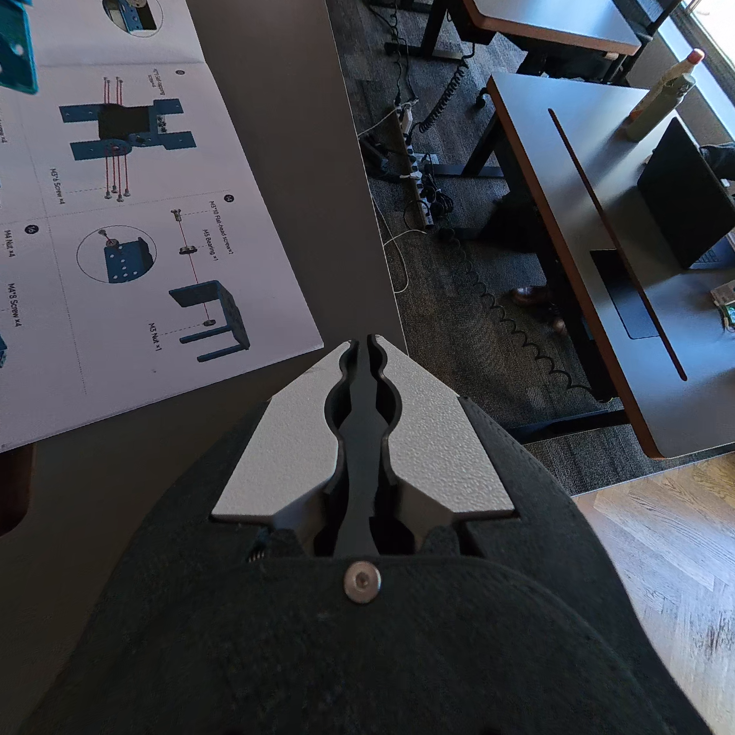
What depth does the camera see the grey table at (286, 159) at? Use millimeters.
approximately 188 mm
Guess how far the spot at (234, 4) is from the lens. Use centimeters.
approximately 22.2 cm
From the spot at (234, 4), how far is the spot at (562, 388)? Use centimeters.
approximately 161.0 cm
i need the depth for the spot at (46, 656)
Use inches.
approximately 4.0 in
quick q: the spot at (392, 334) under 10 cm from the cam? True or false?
false
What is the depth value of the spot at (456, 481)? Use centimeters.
approximately 7.1 cm
